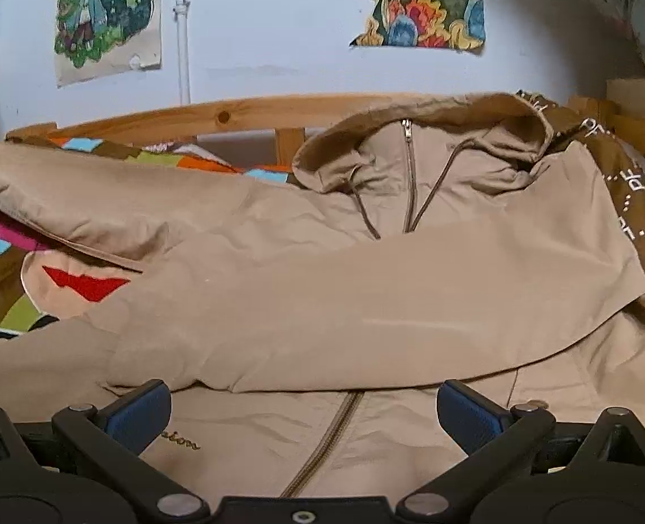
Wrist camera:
### How far from the camera would you say the surface at (617, 121) is in inches? A rough figure will do. Write numbers in words.
Twenty-one inches.

### i need the depth for the wooden bed rail at (187, 113)
(Unit: inches) A rough figure will do. Write numbers in words.
Twenty-six inches.

### For this image, determine the depth of the surface at (554, 277). (Unit: inches) A rough figure will do. Write numbers in words.
Fourteen inches.

### Is the beige hooded jacket at (356, 299) more distant from the camera than 8.2 inches? Answer yes or no.
Yes.

### Does the surface at (51, 452) lie beyond 1.4 inches of the camera? Answer yes or no.
Yes.

